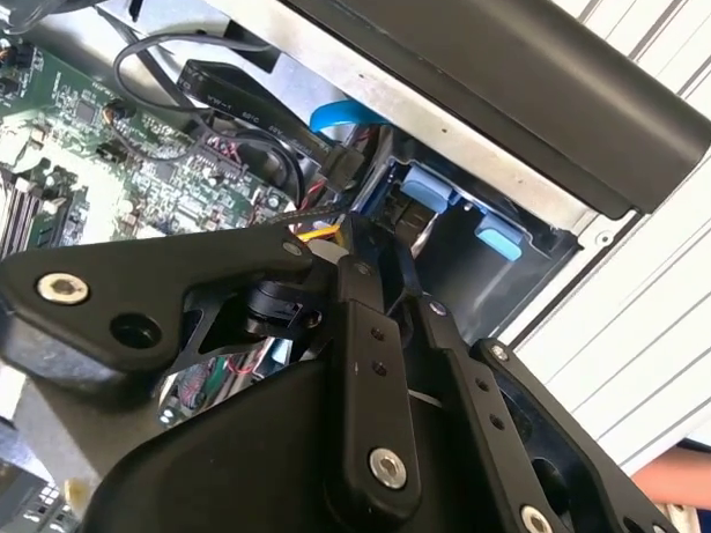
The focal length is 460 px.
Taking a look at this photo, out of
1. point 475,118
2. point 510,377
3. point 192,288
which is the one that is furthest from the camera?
point 475,118

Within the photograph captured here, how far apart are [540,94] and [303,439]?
0.11m

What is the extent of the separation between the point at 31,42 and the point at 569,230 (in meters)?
0.32

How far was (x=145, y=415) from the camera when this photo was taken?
0.224ft

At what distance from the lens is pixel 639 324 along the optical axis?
34.9 centimetres

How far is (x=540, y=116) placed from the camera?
12.7 centimetres

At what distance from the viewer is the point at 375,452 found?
0.07m

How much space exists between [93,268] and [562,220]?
12.6 centimetres

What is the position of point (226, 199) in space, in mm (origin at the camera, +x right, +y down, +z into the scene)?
(-87, -45, 306)

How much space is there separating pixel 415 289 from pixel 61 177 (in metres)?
0.29

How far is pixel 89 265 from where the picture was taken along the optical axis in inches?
2.94

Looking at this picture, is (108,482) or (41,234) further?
(41,234)

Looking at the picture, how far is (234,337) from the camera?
106mm

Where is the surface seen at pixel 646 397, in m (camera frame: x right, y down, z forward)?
(0.245, 0.110, 0.380)

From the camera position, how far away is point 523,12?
0.395 ft

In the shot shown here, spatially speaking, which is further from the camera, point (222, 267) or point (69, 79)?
point (69, 79)

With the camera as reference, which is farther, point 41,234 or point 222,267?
point 41,234

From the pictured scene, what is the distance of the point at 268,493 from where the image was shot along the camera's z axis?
0.06m

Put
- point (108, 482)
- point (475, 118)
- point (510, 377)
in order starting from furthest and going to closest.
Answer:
point (475, 118), point (510, 377), point (108, 482)

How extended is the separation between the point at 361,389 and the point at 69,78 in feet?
1.00

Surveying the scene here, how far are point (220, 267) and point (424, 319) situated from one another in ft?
0.17

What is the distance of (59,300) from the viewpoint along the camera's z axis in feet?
0.22

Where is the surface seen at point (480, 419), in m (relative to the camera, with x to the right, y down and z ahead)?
(0.022, 0.027, 0.080)
